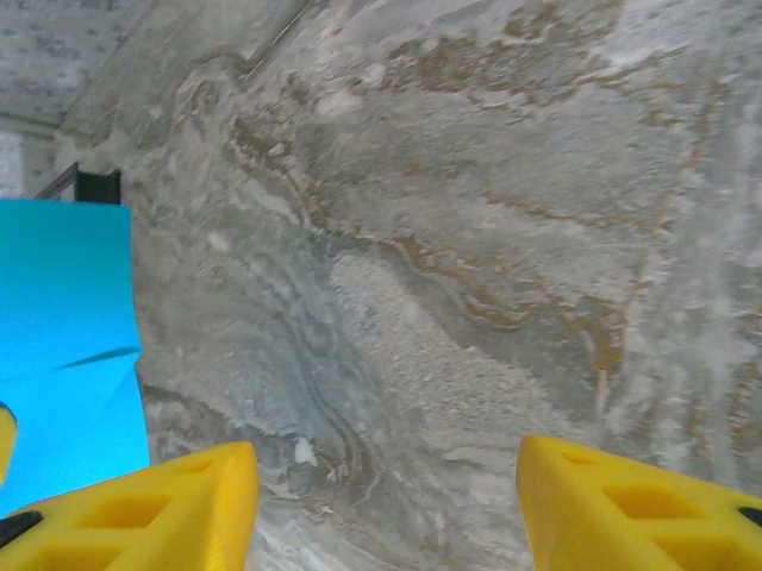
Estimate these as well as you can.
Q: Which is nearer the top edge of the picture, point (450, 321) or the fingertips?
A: Point (450, 321).
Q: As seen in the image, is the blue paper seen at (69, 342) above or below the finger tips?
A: Above.
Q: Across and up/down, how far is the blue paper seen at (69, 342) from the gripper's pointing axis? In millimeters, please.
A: Left: 194 millimetres, then down: 81 millimetres.
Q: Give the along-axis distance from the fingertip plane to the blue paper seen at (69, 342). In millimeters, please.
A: Approx. 175 millimetres.
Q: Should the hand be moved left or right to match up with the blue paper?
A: Left.
